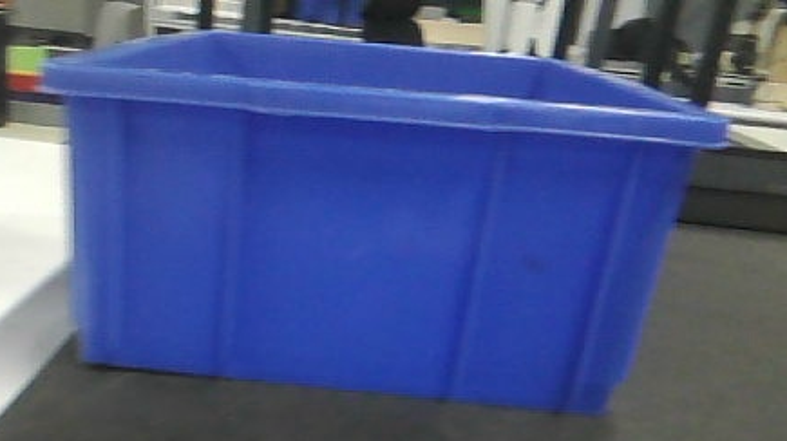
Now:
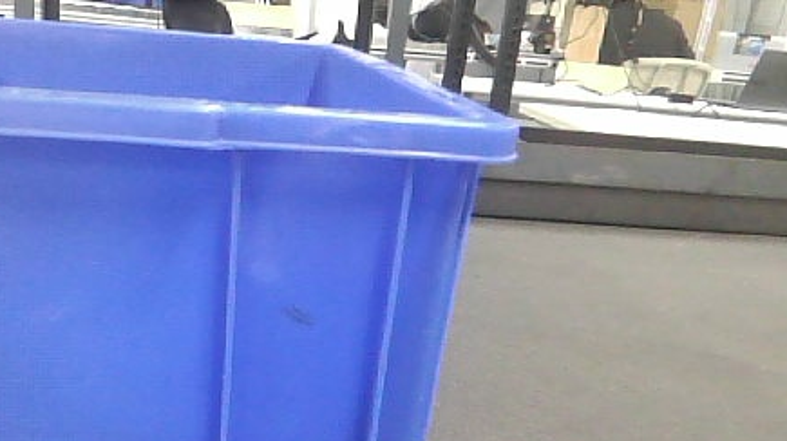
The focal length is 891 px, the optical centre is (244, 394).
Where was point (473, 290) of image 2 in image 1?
[664, 280]
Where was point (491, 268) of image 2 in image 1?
[682, 264]
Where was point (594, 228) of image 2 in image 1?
[786, 236]
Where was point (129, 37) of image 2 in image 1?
[372, 50]
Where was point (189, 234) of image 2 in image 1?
[457, 197]
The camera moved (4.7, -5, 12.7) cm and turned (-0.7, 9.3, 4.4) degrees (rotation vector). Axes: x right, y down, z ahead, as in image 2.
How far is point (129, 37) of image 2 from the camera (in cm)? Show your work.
In image 1: (372, 50)
Lens distortion: small
Without the rotation = (372, 50) rotated by (0.7, -9.3, -4.4) degrees = (200, 37)
Shift in x = 200 - 129 = 71 px
Pixels from centre = 200 - 244 = -44 px
Depth = (focal length × move right - pixels from centre × move ahead) / shift = (891 × 4.7 - (-44) × 12.7) / 71 = (4187.7 - (-558.8)) / 71 = 4746.5 / 71 = 66.9 cm
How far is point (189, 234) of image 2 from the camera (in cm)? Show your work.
In image 1: (457, 197)
Lens distortion: small
Without the rotation = (457, 197) rotated by (0.7, -9.3, -4.4) degrees = (293, 180)
Shift in x = 293 - 189 = 104 px
Pixels from centre = 293 - 244 = 49 px
Depth = (focal length × move right - pixels from centre × move ahead) / shift = (891 × 4.7 - 49 × 12.7) / 104 = (4187.7 - 622.3) / 104 = 3565.4 / 104 = 34.3 cm
